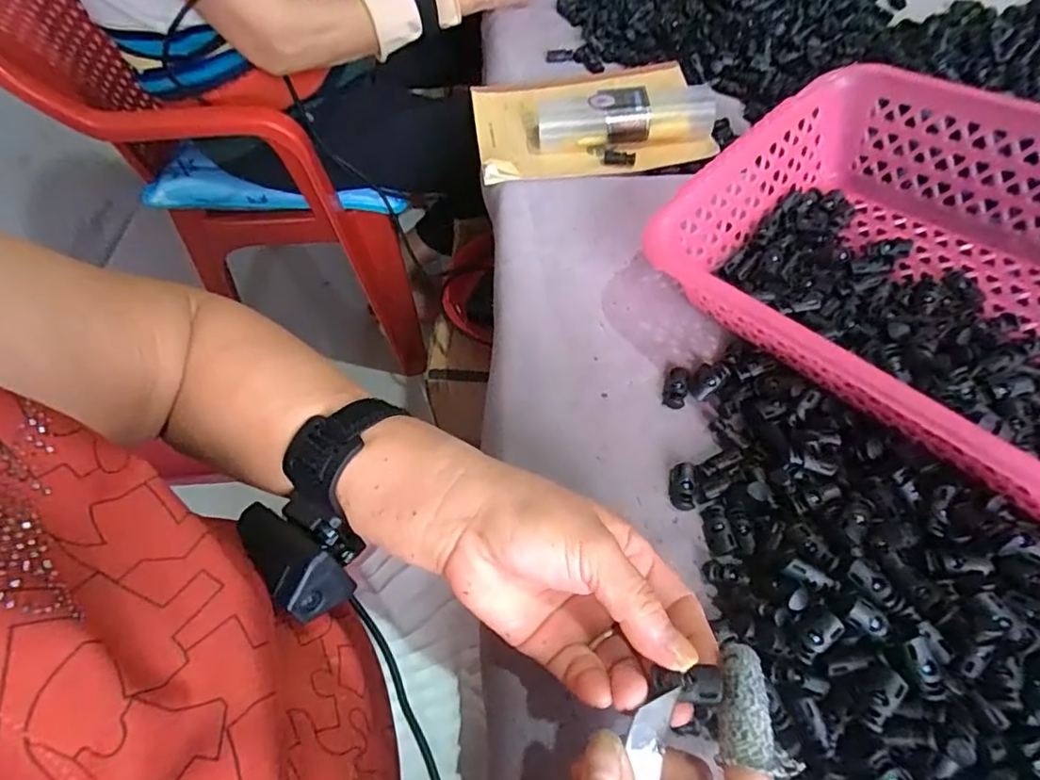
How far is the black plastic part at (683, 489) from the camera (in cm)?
34.2
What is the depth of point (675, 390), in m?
0.373
